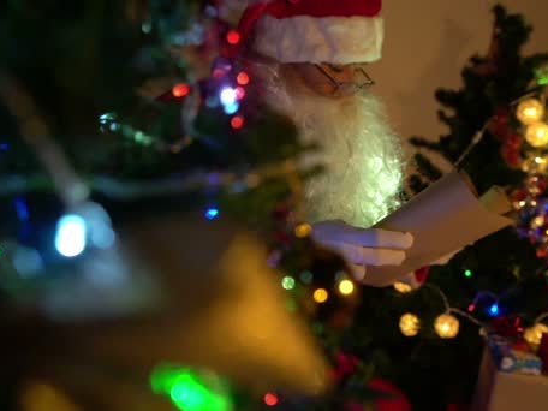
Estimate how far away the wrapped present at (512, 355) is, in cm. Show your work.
Edge pixels: (486, 342), (541, 372)
Actual size ≈ 11.5 cm
Apparent size = sqrt((541 - 486)^2 + (372 - 342)^2) = 63 px
Focal length ≈ 600 px
Depth = focal length * actual size / apparent size = 600 * 11.5 / 63 = 109.5 cm
